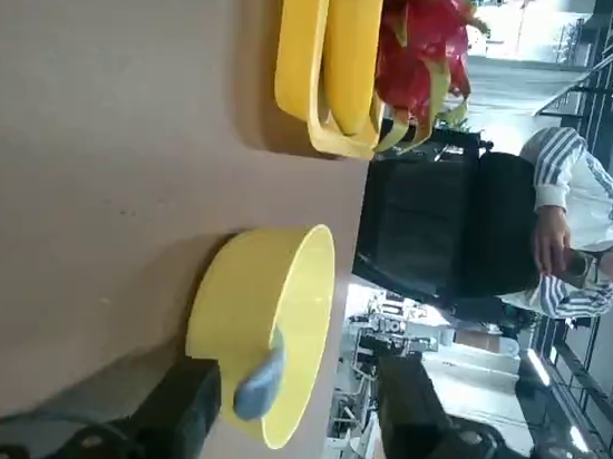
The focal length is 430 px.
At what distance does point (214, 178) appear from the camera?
210 millimetres

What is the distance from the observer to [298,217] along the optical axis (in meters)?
0.347

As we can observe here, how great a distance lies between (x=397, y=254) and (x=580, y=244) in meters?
0.476

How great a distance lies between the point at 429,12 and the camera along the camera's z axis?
33.8cm

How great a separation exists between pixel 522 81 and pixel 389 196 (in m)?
5.751

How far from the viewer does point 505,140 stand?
6.193 meters

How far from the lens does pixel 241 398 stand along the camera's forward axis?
151 mm

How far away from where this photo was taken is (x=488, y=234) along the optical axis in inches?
42.82

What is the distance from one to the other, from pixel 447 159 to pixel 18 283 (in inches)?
45.01

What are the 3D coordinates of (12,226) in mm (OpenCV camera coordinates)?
(-76, -1, 115)

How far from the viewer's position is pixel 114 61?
0.453ft

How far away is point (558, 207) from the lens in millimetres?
1034

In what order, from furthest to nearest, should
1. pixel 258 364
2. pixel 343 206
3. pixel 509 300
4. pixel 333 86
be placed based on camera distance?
pixel 509 300 → pixel 343 206 → pixel 333 86 → pixel 258 364

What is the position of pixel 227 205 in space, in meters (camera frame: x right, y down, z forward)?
(-0.041, -0.012, 0.228)

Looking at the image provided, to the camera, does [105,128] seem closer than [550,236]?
Yes

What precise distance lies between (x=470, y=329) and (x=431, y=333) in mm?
197

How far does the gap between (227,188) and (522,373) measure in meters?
7.052

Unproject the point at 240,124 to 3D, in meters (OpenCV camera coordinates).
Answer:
(-0.034, -0.055, 0.226)

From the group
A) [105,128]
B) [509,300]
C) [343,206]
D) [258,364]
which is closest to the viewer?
[105,128]

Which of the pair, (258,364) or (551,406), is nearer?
(258,364)

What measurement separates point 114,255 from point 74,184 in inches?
1.23

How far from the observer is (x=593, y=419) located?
5.134 m

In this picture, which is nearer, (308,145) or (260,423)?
(260,423)
